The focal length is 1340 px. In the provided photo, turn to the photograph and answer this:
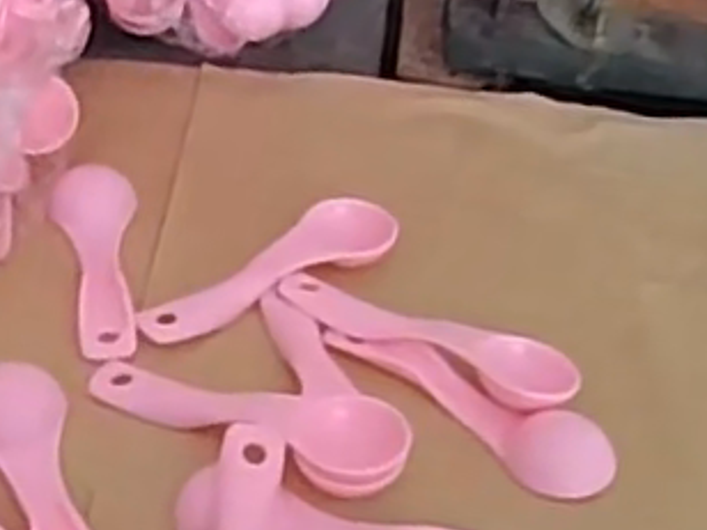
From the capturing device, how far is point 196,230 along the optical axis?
534 mm

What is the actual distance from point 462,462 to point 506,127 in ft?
0.675

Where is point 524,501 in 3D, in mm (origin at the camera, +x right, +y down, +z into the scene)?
(56, 78, 443)

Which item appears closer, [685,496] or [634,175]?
[685,496]

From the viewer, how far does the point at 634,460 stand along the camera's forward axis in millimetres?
457

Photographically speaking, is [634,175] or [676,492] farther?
[634,175]

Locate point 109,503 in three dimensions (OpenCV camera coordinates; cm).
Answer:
(-7.8, 7.6, 41.9)

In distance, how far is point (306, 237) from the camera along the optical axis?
1.708 ft

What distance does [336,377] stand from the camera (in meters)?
0.456

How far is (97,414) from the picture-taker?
1.469 ft

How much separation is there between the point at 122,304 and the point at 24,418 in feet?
0.202

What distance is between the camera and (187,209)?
543 millimetres

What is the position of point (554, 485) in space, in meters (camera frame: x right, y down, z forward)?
(0.066, 0.073, 0.446)

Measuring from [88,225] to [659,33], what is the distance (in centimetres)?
29.9

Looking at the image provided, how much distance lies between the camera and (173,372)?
462 millimetres

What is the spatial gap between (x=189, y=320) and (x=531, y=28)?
250mm

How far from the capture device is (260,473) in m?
0.416

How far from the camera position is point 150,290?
1.640 ft

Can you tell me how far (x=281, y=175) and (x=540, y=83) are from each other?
5.78 inches

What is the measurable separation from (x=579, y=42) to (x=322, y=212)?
0.182 meters
